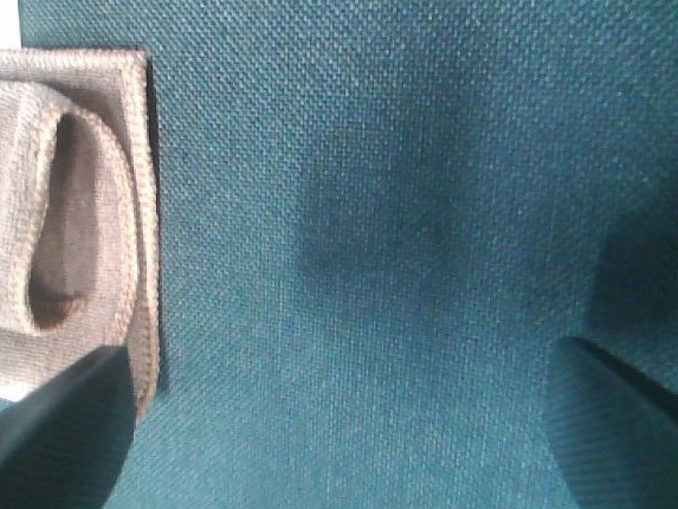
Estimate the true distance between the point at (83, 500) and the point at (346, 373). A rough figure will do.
About 3 inches.

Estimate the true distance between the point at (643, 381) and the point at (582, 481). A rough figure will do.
About 1 inch.

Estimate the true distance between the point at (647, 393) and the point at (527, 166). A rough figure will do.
About 2 inches.

